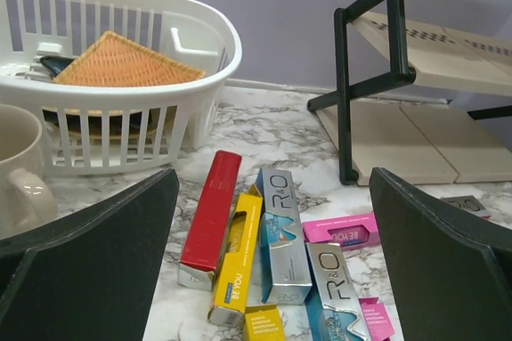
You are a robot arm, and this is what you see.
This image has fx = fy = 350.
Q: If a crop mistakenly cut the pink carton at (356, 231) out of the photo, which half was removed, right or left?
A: right
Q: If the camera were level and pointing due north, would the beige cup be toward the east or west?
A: west
